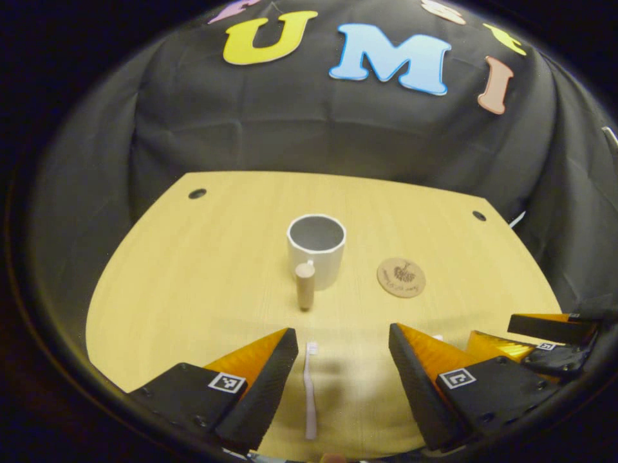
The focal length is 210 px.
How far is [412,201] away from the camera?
550 millimetres

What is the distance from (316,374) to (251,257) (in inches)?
10.06

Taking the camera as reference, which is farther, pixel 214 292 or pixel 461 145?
pixel 461 145

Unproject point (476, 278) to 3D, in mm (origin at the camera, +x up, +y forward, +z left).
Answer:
(-118, 332, -366)

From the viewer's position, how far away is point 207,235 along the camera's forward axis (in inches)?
16.49

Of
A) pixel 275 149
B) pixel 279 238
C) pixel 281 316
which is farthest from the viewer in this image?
pixel 275 149

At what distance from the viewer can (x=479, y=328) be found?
23.8 cm

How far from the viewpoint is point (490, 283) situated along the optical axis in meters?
0.32

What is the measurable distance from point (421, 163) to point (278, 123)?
48.6 centimetres

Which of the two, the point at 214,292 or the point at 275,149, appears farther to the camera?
the point at 275,149

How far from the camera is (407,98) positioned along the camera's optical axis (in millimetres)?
430

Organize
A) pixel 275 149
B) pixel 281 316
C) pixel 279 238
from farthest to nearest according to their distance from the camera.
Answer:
pixel 275 149
pixel 279 238
pixel 281 316

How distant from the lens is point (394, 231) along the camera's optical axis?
44.4cm

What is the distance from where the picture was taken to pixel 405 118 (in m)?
0.47

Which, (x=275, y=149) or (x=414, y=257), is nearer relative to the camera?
(x=414, y=257)

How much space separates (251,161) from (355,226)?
16.93 inches

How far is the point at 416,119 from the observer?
0.47 m

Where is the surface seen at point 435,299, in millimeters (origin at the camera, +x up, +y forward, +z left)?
(-142, 302, -225)

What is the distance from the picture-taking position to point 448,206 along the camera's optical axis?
546 mm

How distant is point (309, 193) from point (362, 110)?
32.0 centimetres

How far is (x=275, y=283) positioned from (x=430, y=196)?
1.857 feet

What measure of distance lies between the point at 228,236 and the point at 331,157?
1.363 ft

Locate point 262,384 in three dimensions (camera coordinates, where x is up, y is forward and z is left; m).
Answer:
(-0.077, 0.067, 0.024)
